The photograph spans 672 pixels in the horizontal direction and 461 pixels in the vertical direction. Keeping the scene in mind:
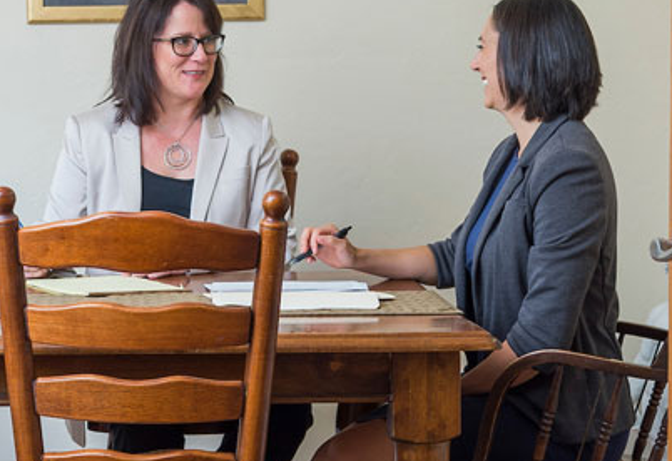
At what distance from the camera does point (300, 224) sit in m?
3.80

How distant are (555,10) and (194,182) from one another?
3.10ft

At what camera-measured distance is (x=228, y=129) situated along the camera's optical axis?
321 cm

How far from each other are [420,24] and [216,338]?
193 cm

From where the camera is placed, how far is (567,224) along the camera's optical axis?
8.32 feet

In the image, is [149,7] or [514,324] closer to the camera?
[514,324]

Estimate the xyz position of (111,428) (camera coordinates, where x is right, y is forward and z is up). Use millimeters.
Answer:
(-484, 2994, -426)

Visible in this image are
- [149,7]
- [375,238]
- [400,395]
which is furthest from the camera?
[375,238]

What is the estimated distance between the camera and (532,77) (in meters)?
2.69

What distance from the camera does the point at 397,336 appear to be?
2206mm

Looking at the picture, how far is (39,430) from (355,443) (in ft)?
2.51

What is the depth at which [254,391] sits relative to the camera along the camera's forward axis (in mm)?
2019

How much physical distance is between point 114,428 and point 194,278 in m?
0.40

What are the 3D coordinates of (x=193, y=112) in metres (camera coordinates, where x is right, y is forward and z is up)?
(-0.34, 3.24, 0.28)

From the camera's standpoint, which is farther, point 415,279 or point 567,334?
point 415,279

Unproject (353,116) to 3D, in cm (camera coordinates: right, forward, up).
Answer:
(5, 376, 31)

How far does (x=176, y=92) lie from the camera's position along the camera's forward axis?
317cm

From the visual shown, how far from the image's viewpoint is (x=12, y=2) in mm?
3646

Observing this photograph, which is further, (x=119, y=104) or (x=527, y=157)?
(x=119, y=104)

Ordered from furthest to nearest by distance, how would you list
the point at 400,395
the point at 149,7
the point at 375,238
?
the point at 375,238 > the point at 149,7 > the point at 400,395

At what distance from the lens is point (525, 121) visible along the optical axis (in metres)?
2.74

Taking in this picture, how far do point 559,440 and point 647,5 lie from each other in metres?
1.67

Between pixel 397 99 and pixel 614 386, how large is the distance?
59.8 inches
